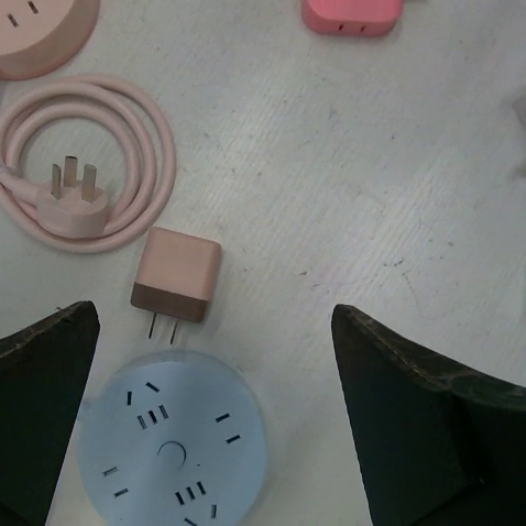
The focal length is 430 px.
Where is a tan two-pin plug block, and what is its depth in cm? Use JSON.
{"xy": [178, 275], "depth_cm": 23.0}
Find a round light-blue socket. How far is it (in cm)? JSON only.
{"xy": [173, 442], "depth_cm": 22.7}
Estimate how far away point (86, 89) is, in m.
0.24
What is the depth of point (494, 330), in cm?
25.7
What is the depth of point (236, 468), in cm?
22.8
